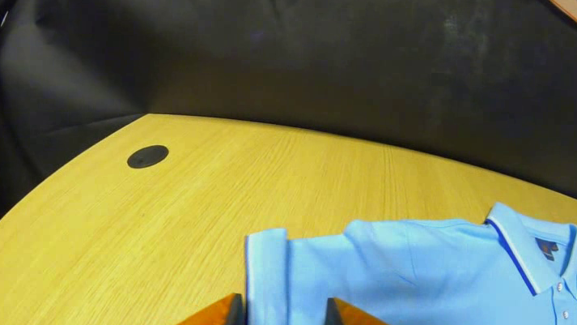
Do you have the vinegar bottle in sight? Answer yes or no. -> No
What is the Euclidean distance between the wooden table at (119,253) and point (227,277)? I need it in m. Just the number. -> 0.090
